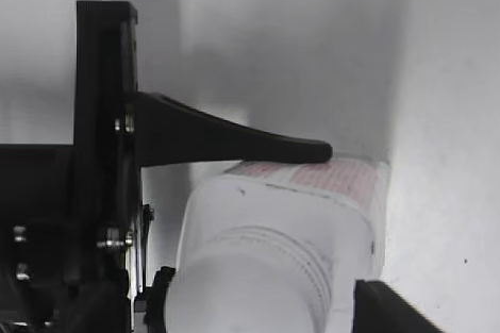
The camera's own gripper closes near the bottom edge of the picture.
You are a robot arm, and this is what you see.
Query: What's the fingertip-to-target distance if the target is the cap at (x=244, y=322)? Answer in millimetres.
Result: 3 millimetres
